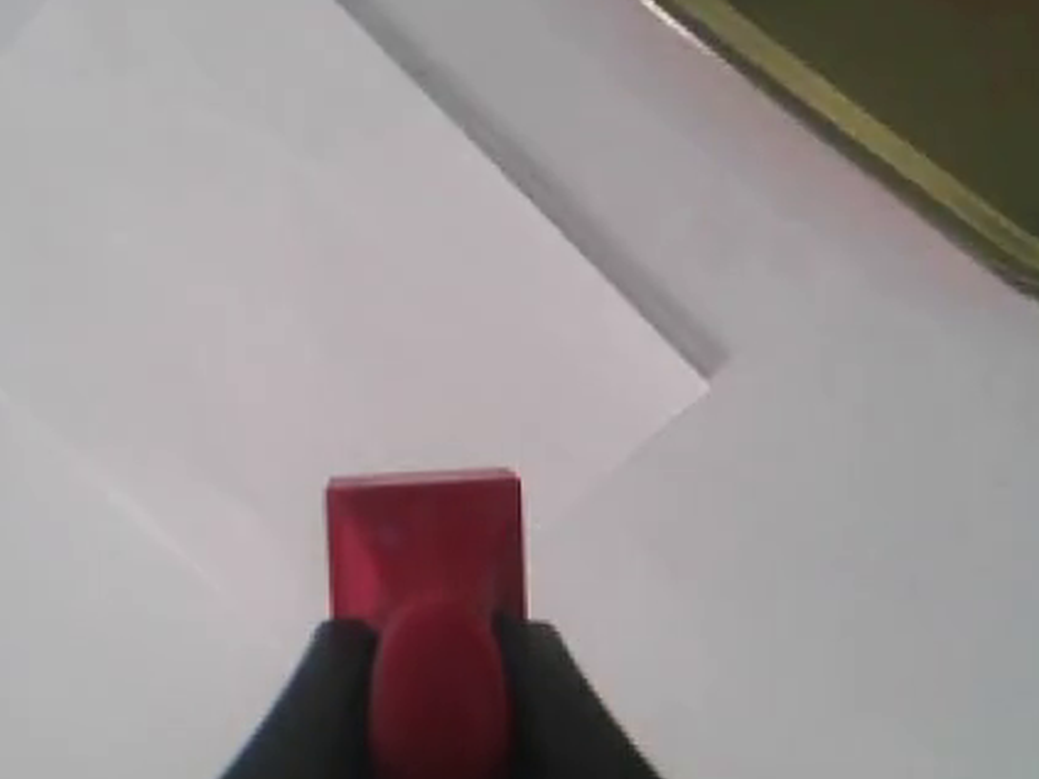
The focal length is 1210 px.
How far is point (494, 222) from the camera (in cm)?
23.6
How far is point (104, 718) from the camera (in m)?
0.26
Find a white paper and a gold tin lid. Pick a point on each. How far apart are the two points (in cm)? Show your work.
White paper: pixel (195, 227), depth ≈ 23.9 cm
Gold tin lid: pixel (988, 18), depth ≈ 22.3 cm
Offset in the image plane ≈ 15.2 cm
Depth offset = 23.9 - 22.3 = 1.6 cm
Total distance = √(offset in the image plane² + depth offset²) = √(15.2² + 1.6²) = 15.3 cm
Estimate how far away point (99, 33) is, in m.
0.23
